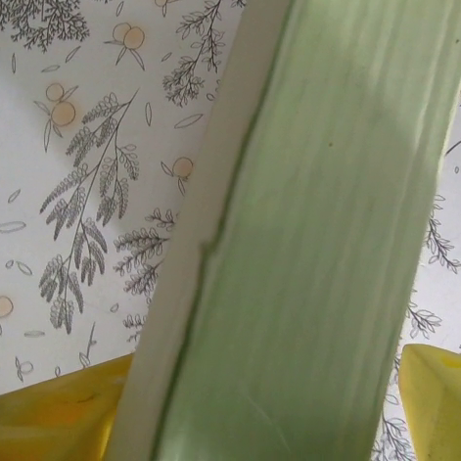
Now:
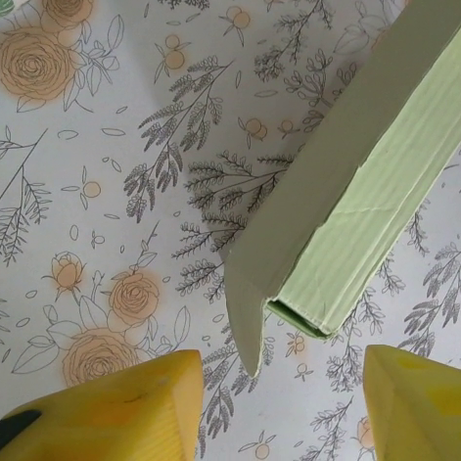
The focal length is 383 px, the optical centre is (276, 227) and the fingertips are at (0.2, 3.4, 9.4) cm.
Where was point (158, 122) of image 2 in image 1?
[62, 199]
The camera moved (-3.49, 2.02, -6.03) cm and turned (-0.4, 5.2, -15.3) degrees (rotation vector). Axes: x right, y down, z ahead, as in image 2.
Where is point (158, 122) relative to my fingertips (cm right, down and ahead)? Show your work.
Same point in image 1: (62, 199)
Lens distortion: small
With the camera's turn undone = (62, 199) rotated by (0.4, -5.2, 15.3) degrees = (31, 131)
Disparity in x = 31 − 158 = -127 px
Pixels from centre = 31 − 276 = -245 px
Depth = (focal length × move right − pixels from centre × move ahead) / disparity = (383 × (-3.49) − (-245) × (-6.03)) / (-127) = (-1336.67 − 1477.35) / (-127) = -2814.02 / (-127) = 22.2 cm
Right of the camera = (x − centre x) × depth / focal length = (158 − 276) × 22.2 / 383 = -6.8 cm
Down from the camera = (y − centre y) × depth / focal length = (122 − 227) × 22.2 / 383 = -6.1 cm
Offset = (right, down, depth) − fingertips = (-6.8, -6.1, 22.2) − (0.2, 3.4, 9.4) = (-7.0, -9.5, 12.8) cm
Is that point where the fingertips would close? no
